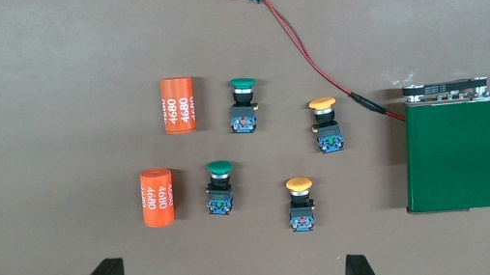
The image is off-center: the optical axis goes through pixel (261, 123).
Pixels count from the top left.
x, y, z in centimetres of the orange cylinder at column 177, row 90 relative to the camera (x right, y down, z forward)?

(-11.9, -4.8, 53.4)

